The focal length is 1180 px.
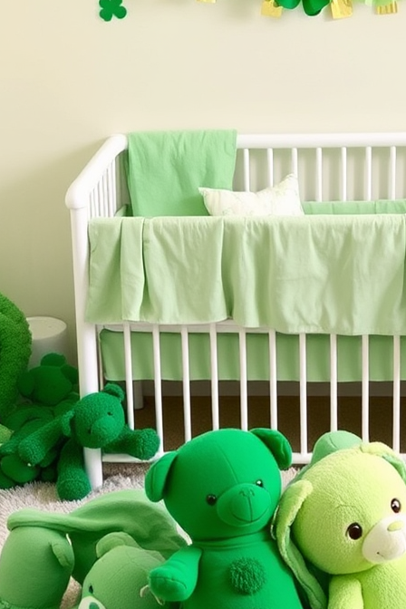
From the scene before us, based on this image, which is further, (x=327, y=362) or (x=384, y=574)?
(x=327, y=362)

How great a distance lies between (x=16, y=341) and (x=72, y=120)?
2.00 feet

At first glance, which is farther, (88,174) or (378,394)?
(378,394)

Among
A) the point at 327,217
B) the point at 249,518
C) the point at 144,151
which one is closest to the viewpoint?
the point at 249,518

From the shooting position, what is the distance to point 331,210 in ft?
9.58

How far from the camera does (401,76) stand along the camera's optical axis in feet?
9.65

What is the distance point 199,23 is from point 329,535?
1.56m

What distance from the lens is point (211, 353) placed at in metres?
2.57

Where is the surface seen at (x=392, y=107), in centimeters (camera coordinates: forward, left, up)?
(296, -48, 50)

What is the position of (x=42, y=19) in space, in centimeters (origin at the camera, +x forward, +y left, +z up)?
(297, 41, 72)

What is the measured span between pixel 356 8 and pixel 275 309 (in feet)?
2.92

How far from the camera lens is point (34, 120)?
9.99ft

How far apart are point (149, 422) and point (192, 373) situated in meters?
0.40

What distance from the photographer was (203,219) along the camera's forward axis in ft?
8.09

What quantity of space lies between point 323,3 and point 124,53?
0.52 meters

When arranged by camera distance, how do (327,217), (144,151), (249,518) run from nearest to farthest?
1. (249,518)
2. (327,217)
3. (144,151)

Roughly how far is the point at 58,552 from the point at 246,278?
2.46ft

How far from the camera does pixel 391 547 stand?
179 centimetres

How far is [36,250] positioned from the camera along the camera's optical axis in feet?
10.3

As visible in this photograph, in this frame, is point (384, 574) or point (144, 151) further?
point (144, 151)

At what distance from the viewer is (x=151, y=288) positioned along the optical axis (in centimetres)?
250

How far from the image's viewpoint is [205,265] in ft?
8.14

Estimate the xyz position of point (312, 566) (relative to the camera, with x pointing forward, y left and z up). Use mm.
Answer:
(1892, -174, -415)
